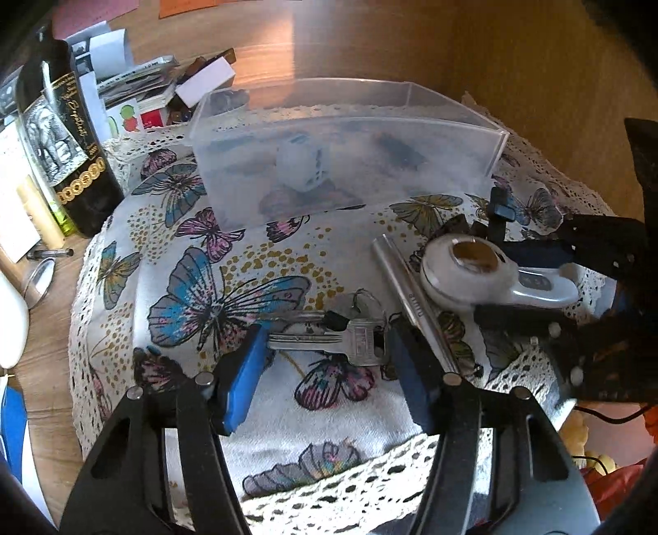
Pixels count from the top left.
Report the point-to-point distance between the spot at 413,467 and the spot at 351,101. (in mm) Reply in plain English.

My estimate is 339 millimetres.

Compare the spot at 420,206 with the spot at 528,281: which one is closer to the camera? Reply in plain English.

The spot at 528,281.

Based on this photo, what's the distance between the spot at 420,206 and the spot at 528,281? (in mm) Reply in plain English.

Roughly 104 millimetres.

